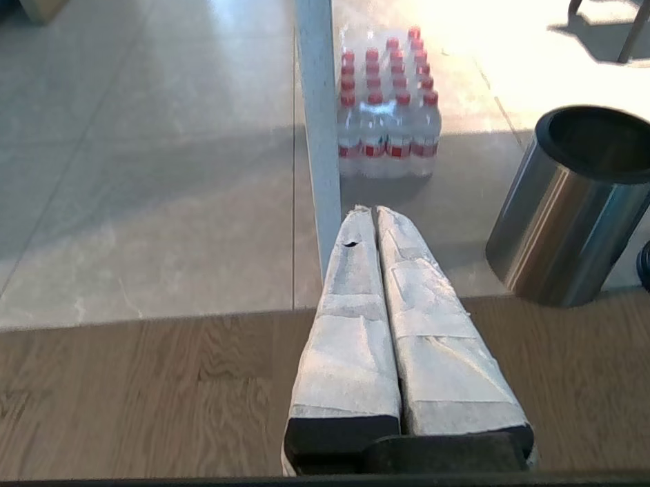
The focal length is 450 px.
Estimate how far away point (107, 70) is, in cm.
158.5
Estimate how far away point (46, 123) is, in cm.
137.1
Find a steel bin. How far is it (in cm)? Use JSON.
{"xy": [573, 204], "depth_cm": 70.8}
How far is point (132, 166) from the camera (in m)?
1.218
